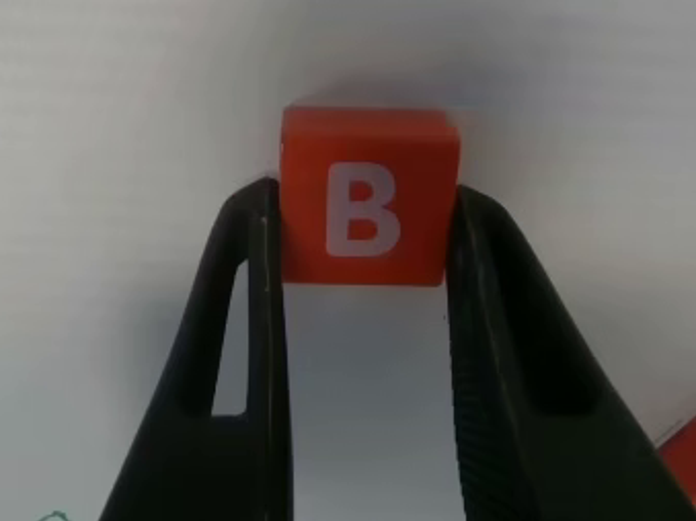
Q: Need to know the nearer one: point (350, 431) or point (477, 83).
A: point (477, 83)
